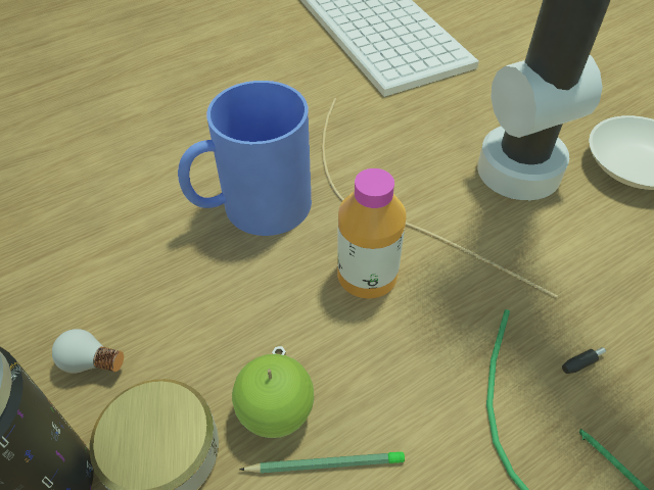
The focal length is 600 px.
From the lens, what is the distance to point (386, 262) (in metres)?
0.493

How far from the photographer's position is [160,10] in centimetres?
83.7

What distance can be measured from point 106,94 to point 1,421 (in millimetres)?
494

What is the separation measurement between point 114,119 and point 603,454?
586 mm

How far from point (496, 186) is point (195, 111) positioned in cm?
34.6

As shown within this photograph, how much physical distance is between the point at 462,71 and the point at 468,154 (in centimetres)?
14.5

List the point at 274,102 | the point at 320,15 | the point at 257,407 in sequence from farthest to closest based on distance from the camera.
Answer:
the point at 320,15 → the point at 274,102 → the point at 257,407

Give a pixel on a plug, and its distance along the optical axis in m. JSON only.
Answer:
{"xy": [582, 360], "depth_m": 0.476}

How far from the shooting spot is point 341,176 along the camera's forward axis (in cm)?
62.5

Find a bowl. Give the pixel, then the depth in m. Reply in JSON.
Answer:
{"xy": [644, 152], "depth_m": 0.639}

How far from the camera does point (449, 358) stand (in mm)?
489

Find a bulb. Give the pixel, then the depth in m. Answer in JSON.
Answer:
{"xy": [84, 353], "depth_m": 0.463}

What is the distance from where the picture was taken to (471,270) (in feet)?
1.793

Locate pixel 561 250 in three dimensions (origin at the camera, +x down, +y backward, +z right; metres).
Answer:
(0.005, -0.560, 0.217)

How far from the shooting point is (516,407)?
1.517 ft

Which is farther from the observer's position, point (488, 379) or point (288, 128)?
point (288, 128)

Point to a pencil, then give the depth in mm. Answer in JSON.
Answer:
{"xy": [326, 462], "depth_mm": 429}

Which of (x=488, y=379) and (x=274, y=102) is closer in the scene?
(x=488, y=379)

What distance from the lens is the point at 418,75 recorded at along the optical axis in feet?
2.339

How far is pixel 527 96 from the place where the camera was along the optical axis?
0.517m

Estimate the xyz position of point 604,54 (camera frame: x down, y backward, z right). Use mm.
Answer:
(-239, -761, 349)
